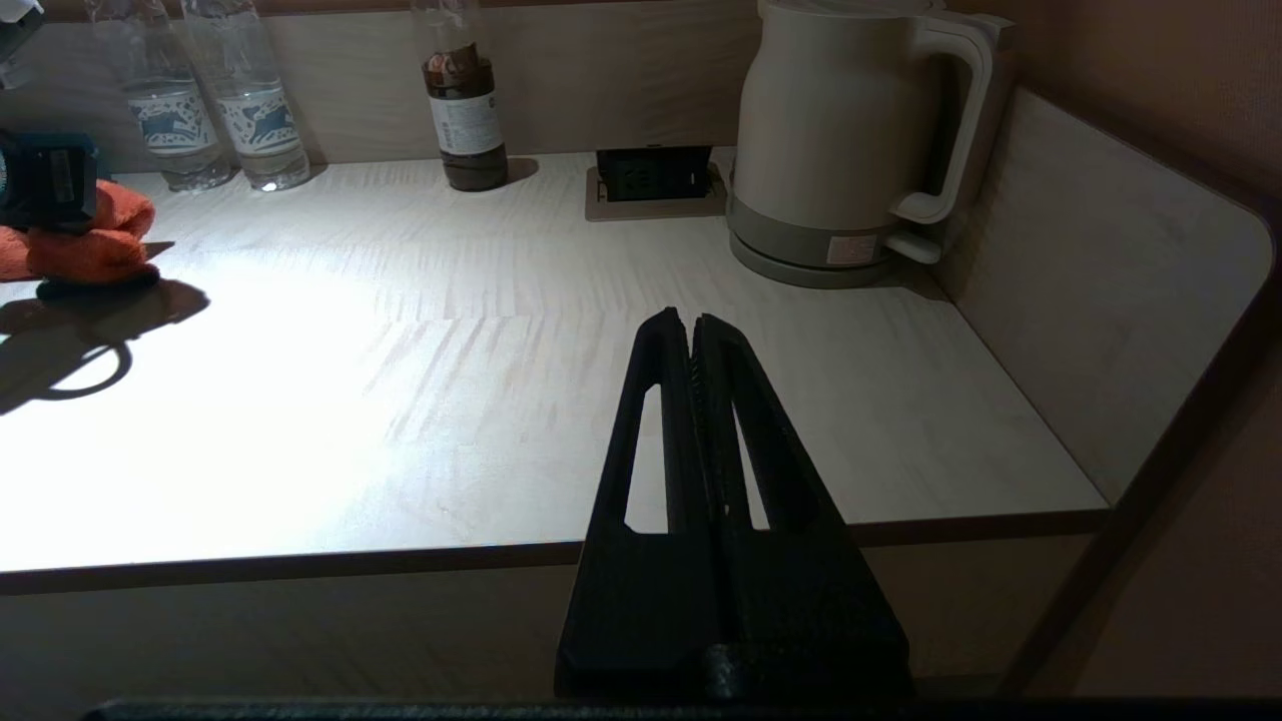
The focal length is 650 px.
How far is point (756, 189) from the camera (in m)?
0.485
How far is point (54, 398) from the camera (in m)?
0.414
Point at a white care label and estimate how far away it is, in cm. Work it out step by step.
Position in the image: (465, 118)
Edges: (435, 129), (496, 118)
Span in the image = √((496 − 435)² + (129 − 118)²) = 62 px
Physical span ≈ 5.9 cm
Distance from the camera = focal length × physical span ÷ span in the image = 650 × 5.9 ÷ 62 = 61.9 cm
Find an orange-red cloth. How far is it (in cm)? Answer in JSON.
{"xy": [95, 258], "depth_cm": 47.5}
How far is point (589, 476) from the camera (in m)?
0.356
